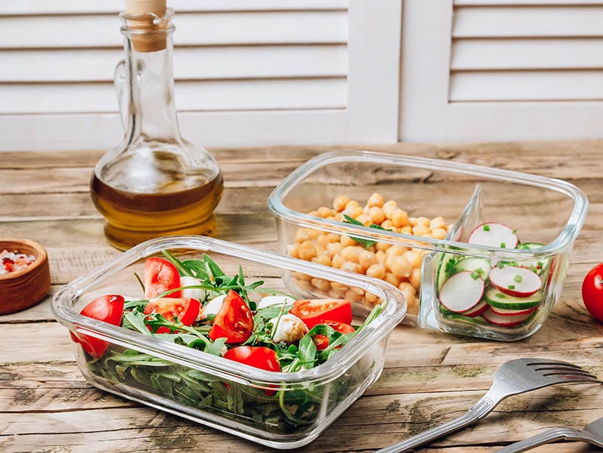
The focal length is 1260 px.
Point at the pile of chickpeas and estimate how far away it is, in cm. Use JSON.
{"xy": [370, 257], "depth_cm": 77.9}
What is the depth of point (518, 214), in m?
0.840
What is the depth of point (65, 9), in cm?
106.9
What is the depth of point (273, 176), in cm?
105.0
